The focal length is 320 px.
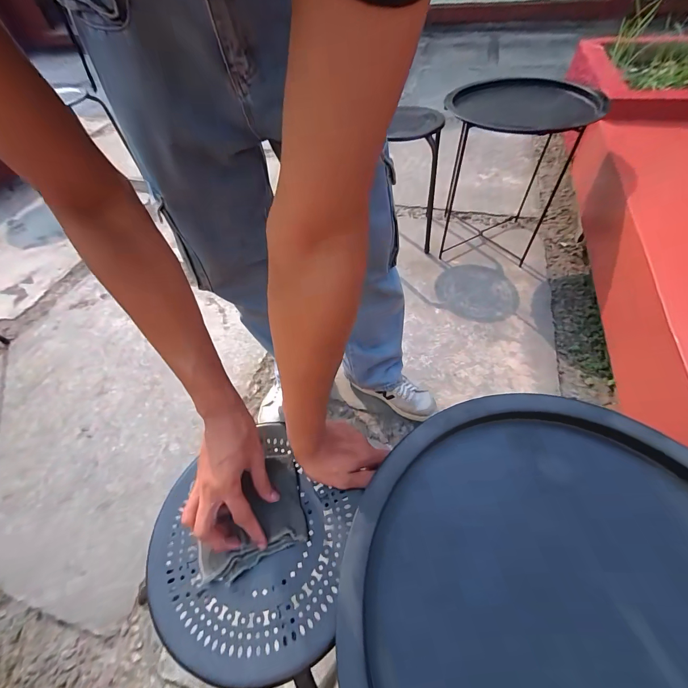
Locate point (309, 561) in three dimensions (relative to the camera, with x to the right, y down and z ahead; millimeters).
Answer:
(-42, 266, 393)

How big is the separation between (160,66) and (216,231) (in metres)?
0.225

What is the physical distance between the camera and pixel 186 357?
1.253ft

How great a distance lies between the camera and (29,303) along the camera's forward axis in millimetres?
1381

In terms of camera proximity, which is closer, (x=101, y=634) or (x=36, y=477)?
(x=101, y=634)

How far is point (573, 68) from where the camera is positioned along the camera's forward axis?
1527 mm

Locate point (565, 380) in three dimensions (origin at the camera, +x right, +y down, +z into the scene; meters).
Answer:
(0.694, 0.113, 1.006)

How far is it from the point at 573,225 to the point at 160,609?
1828mm

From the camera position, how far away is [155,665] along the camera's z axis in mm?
677

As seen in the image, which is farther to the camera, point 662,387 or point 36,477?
point 36,477

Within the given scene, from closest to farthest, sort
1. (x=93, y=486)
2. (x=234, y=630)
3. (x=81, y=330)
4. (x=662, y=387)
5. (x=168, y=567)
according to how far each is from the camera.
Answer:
(x=234, y=630), (x=168, y=567), (x=662, y=387), (x=93, y=486), (x=81, y=330)

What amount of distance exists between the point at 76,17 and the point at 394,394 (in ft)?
2.887

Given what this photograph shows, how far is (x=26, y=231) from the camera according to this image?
5.590ft

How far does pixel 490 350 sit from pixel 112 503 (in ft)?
3.958

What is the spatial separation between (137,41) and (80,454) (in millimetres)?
1033

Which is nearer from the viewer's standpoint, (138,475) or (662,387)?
(662,387)

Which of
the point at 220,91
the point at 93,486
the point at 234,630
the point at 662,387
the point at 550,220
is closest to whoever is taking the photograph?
the point at 234,630

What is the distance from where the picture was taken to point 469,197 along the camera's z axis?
1.728 meters

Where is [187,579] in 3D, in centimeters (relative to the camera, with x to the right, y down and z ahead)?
(-19.0, 28.5, 38.9)

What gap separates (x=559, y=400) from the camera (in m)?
0.413

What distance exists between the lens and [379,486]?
1.226ft

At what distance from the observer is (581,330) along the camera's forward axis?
108.9 cm

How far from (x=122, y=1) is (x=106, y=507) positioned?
3.434 ft
